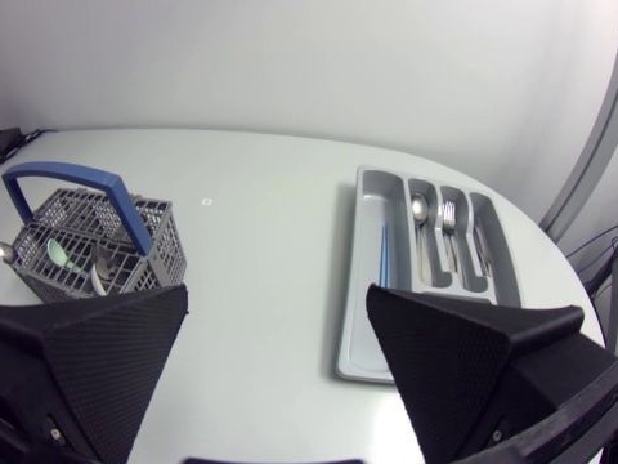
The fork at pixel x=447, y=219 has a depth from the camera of 50.3 centimetres.
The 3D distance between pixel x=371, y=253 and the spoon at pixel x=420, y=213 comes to 13.2 centimetres.
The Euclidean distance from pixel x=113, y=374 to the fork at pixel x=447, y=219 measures 54.5 centimetres.
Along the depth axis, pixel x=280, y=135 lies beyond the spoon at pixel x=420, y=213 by 17.6 centimetres.
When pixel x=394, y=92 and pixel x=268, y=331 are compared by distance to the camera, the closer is pixel x=268, y=331.
